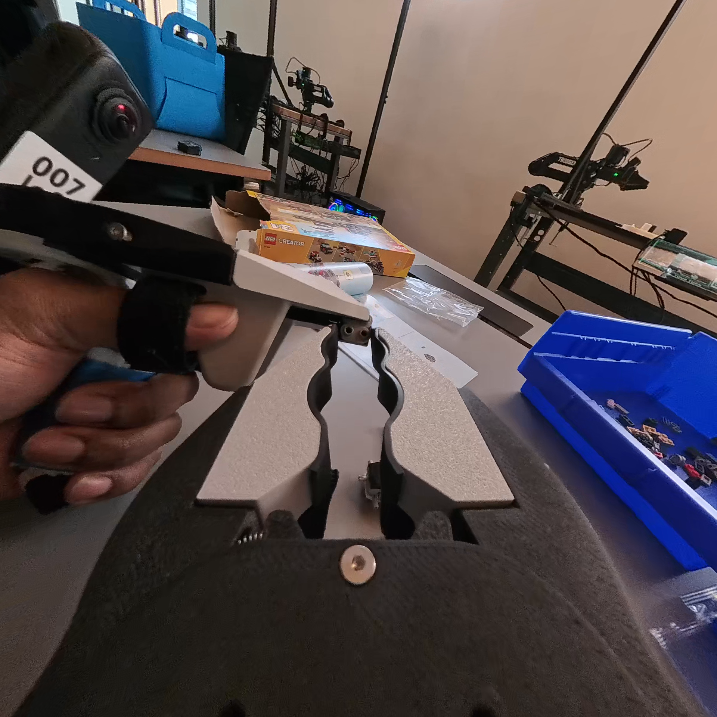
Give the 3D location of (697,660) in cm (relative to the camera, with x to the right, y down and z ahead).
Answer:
(19.6, 17.4, 17.4)

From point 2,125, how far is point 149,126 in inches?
2.38

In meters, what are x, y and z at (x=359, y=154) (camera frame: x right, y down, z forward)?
(0.005, -1.837, 2.713)

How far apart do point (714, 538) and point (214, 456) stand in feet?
1.009

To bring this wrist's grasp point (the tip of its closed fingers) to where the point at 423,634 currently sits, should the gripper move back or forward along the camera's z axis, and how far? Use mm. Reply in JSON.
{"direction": "back", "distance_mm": 110}

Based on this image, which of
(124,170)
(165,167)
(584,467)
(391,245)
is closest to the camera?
(584,467)

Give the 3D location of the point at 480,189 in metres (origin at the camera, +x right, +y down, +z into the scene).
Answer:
(0.988, -1.363, 2.431)

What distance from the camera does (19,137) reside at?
121 mm

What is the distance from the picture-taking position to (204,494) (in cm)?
6.4

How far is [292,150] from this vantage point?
269.9cm

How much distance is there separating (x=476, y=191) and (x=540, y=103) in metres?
0.612

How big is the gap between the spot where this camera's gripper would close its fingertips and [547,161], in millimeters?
1982

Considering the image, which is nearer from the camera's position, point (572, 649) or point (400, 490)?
point (572, 649)

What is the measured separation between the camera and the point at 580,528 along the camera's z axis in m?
0.061

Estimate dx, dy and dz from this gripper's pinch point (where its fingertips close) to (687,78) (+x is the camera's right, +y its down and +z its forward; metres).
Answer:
(1.759, -1.483, 1.455)

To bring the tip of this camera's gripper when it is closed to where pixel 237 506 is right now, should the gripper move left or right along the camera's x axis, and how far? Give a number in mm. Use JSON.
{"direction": "left", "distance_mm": 24}

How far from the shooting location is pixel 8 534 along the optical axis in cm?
13.4

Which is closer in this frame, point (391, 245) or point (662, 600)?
point (662, 600)

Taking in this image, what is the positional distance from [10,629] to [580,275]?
2361 mm

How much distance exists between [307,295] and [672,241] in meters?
1.557

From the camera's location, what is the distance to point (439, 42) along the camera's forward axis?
232.9cm

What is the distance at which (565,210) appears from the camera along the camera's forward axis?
1279 millimetres

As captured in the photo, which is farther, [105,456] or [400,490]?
[105,456]

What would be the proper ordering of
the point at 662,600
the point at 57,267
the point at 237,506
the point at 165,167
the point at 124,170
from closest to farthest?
the point at 237,506 < the point at 57,267 < the point at 662,600 < the point at 124,170 < the point at 165,167

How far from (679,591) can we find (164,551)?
12.63 inches

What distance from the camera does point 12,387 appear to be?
0.339 ft

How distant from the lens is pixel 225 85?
46.86 inches
